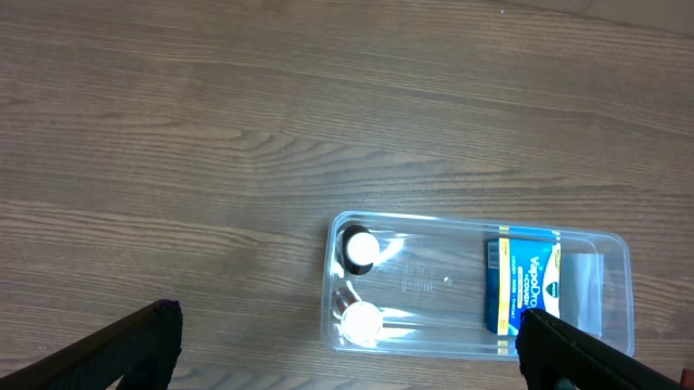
**Question:** Can you tell how far the surface at [527, 53] is from the camera?
A. 20.3 inches B. 38.1 inches C. 71.6 inches D. 134.7 inches
**Answer:** A

**Question:** Range to the surface at [518, 167]?
A. 19.0 inches B. 40.4 inches
**Answer:** A

**Question:** Which of the surface at [666, 171] and the surface at [429, 317] is at the greater distance from the camera?
A. the surface at [666, 171] B. the surface at [429, 317]
**Answer:** A

